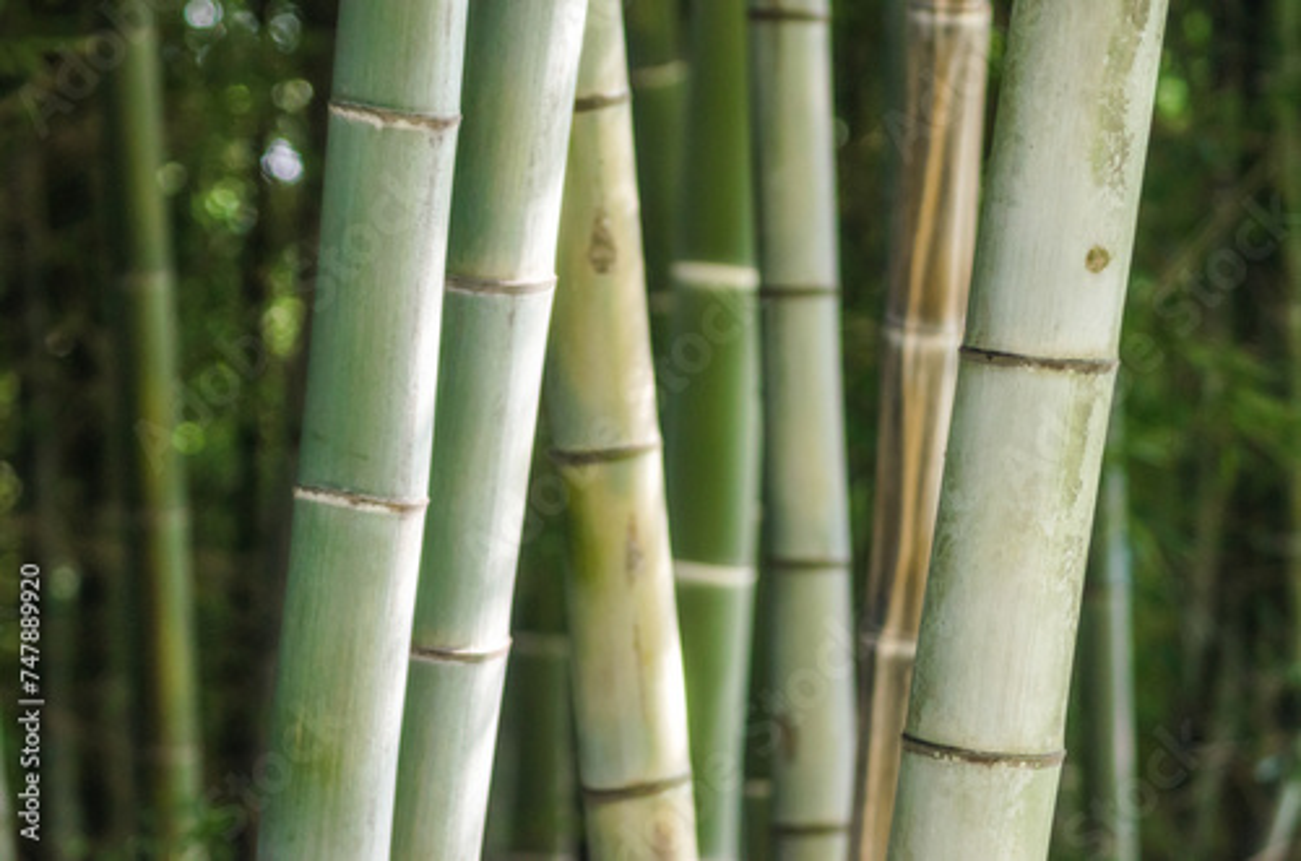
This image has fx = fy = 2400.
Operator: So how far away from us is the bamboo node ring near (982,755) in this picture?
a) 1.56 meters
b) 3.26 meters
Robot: a)
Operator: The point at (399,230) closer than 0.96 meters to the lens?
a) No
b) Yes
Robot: a)
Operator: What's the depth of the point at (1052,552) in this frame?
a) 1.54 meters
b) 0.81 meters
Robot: a)
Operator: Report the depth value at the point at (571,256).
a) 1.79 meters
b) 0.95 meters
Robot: a)
